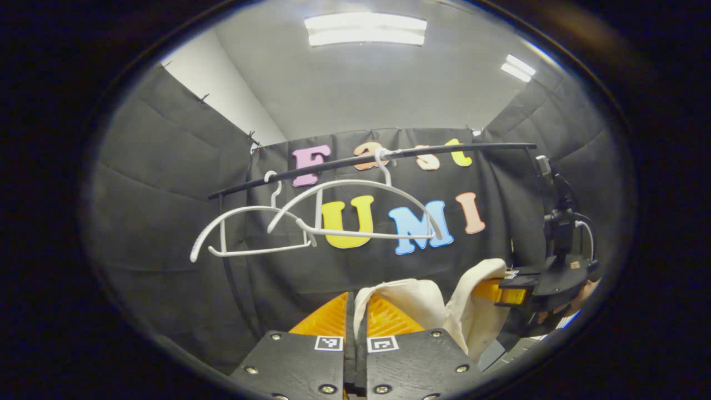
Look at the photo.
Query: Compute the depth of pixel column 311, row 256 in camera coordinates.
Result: Around 87.5 centimetres.
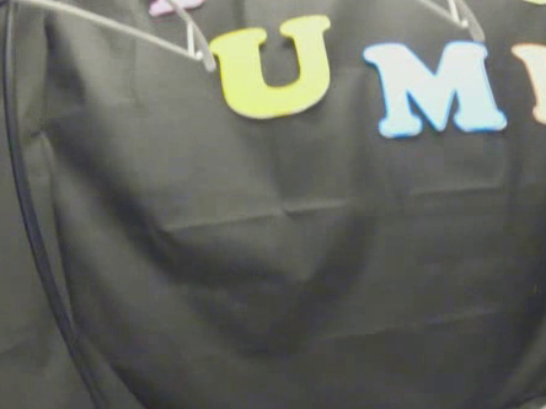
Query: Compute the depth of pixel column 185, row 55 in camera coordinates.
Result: Around 91.7 centimetres.
